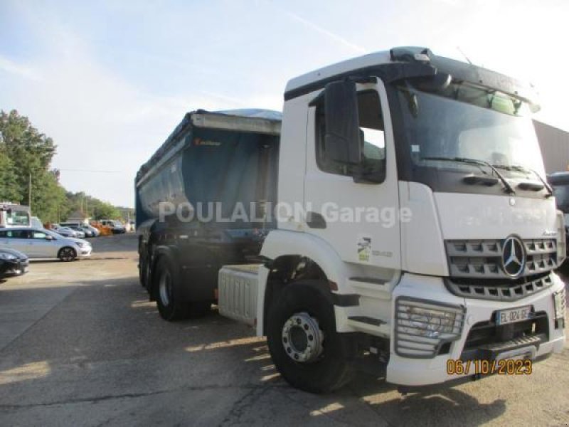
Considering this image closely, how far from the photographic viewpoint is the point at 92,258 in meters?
22.9

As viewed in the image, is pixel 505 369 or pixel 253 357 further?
pixel 253 357

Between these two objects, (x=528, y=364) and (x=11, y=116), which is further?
(x=11, y=116)

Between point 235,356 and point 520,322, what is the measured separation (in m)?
3.32

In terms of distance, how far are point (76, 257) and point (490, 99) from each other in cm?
2097

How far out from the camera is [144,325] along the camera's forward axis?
7.39 meters

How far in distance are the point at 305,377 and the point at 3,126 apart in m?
68.6

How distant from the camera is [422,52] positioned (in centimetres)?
364

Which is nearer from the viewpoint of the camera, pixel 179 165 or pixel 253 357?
pixel 253 357

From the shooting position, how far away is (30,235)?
20188mm

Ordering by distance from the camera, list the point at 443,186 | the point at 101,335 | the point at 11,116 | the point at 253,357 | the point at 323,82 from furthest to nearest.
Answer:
the point at 11,116
the point at 101,335
the point at 253,357
the point at 323,82
the point at 443,186

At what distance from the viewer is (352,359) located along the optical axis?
3791mm

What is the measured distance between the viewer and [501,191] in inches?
140

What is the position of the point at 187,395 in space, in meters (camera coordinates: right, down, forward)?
(-0.91, 1.70, 4.36)

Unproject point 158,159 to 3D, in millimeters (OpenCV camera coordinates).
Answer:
(-2497, -1062, 9227)

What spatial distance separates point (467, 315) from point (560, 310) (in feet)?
4.06

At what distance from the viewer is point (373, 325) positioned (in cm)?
354

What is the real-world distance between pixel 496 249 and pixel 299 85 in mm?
2356

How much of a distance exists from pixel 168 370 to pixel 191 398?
0.95 m

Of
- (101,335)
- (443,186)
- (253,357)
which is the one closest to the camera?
(443,186)

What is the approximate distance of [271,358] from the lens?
16.5 feet

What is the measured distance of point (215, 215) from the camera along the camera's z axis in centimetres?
664

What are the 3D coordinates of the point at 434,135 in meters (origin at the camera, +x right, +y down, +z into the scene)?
(1.16, -0.60, 3.59)
